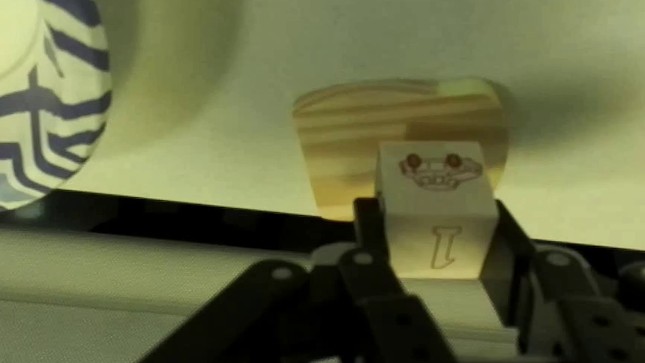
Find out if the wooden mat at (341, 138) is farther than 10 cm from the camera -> yes
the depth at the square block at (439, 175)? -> 15.7 cm
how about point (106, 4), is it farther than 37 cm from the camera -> no
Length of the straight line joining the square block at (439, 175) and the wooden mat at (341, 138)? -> 3.8 cm
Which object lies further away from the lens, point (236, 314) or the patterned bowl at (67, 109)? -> the patterned bowl at (67, 109)
